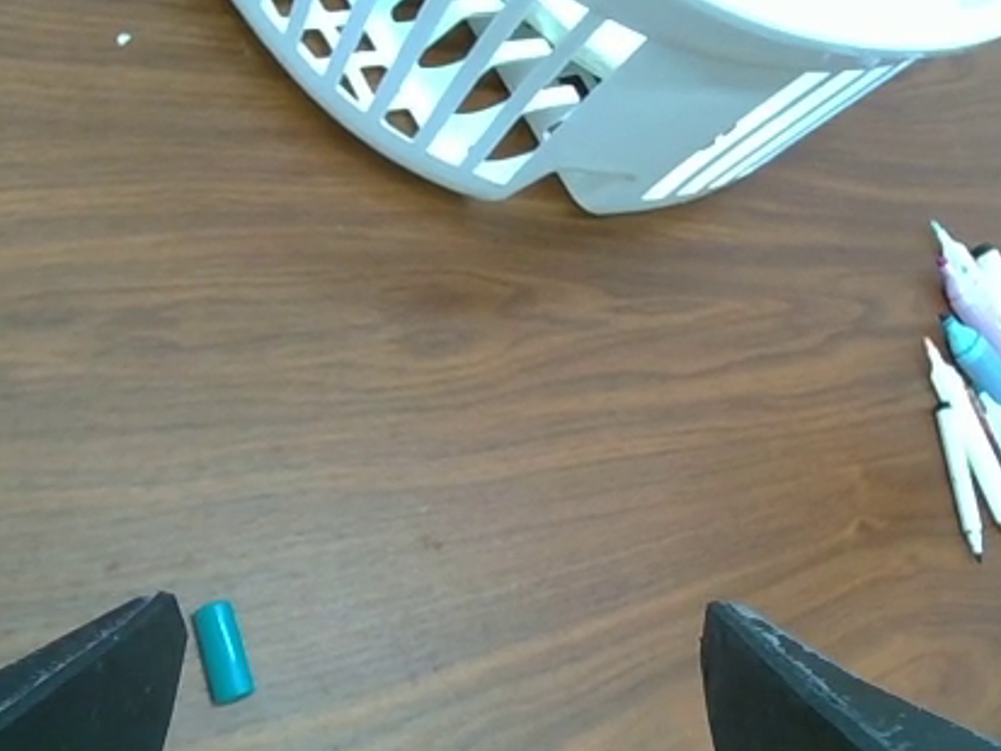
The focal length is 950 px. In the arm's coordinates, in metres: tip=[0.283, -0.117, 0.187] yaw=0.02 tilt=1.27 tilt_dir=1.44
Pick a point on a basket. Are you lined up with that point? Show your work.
Basket: pixel (500, 30)
Going straight down, the gripper lands at: (221, 737)
Error right in the picture ≈ 0.047 m
Error up in the picture ≈ 0.214 m
Picture right, in the arm's axes = (cos(yaw), sin(yaw)) = (cos(0.02), sin(0.02)) = (1.000, 0.020)
Picture up, in the arm's axes = (-sin(yaw), cos(yaw)) = (-0.020, 1.000)
Move = error right × picture right + error up × picture up = 0.047 × (1.000, 0.020) + 0.214 × (-0.020, 1.000) = (0.043, 0.215) m
Goal = tip + move = (0.283, -0.117) + (0.043, 0.215) = (0.326, 0.098) m
Length of the move = √(0.043² + 0.215²) = 0.219 m
Lined up (within 0.02 m)? 0.219 ≥ 0.02, so no
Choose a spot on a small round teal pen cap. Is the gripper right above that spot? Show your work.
Small round teal pen cap: pixel (219, 638)
Going straight down, the gripper lands at: (221, 737)
Error right in the picture ≈ -0.004 m
Error up in the picture ≈ 0.029 m
Picture right, in the arm's axes = (cos(yaw), sin(yaw)) = (cos(0.02), sin(0.02)) = (1.000, 0.020)
Picture up, in the arm's axes = (-sin(yaw), cos(yaw)) = (-0.020, 1.000)
Move = error right × picture right + error up × picture up = -0.004 × (1.000, 0.020) + 0.029 × (-0.020, 1.000) = (-0.005, 0.029) m
Goal = tip + move = (0.283, -0.117) + (-0.005, 0.029) = (0.278, -0.088) m
Length of the move = √((-0.005)² + 0.029²) = 0.029 m
Lined up (within 0.02 m)? 0.029 ≥ 0.02, so no
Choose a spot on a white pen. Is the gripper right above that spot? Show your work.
White pen: pixel (951, 393)
Going straight down, the gripper lands at: (221, 737)
Error right in the picture ≈ 0.368 m
Error up in the picture ≈ 0.196 m
Picture right, in the arm's axes = (cos(yaw), sin(yaw)) = (cos(0.02), sin(0.02)) = (1.000, 0.020)
Picture up, in the arm's axes = (-sin(yaw), cos(yaw)) = (-0.020, 1.000)
Move = error right × picture right + error up × picture up = 0.368 × (1.000, 0.020) + 0.196 × (-0.020, 1.000) = (0.364, 0.203) m
Goal = tip + move = (0.283, -0.117) + (0.364, 0.203) = (0.647, 0.086) m
Length of the move = √(0.364² + 0.203²) = 0.417 m
Lined up (within 0.02 m)? 0.417 ≥ 0.02, so no
